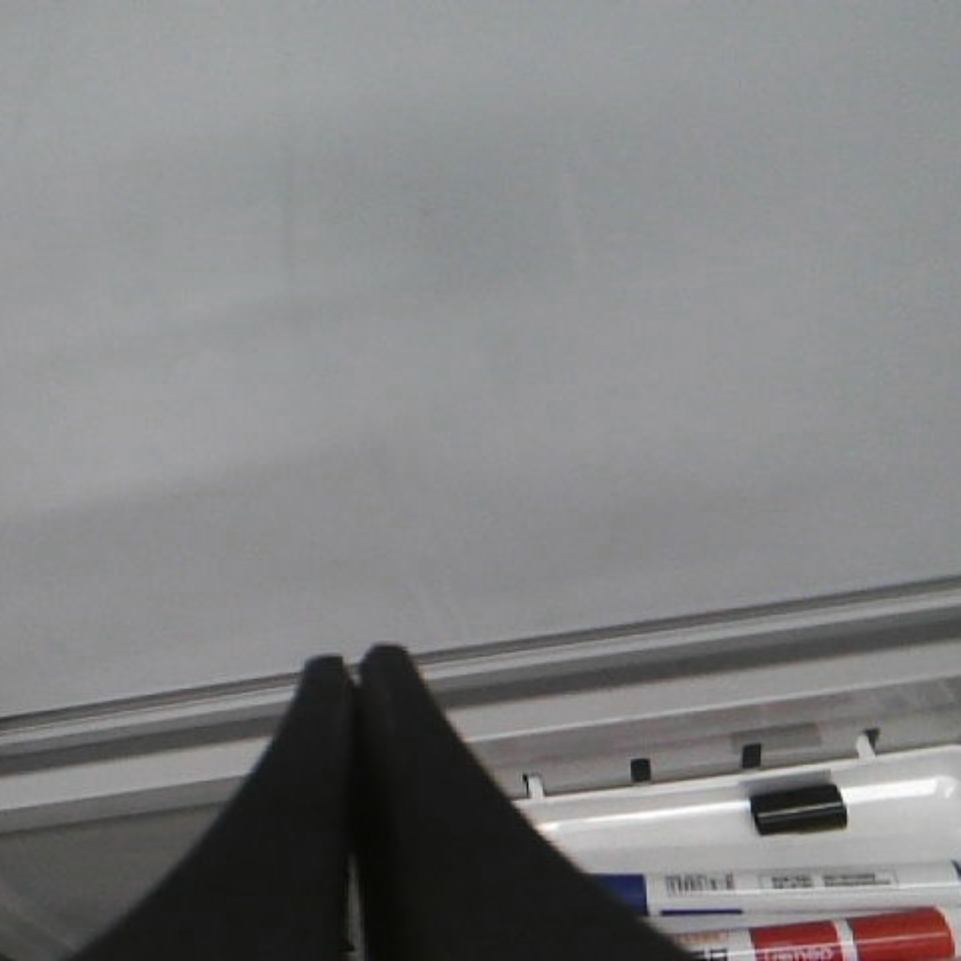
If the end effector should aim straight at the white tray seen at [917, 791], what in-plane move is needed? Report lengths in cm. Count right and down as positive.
(+20.1, +16.5)
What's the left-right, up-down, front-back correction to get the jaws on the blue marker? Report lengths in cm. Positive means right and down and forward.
(+15.4, +19.0, +17.1)
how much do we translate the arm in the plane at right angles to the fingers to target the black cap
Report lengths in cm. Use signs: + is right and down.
(+16.1, +17.5)
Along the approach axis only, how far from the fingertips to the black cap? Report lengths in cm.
19.3
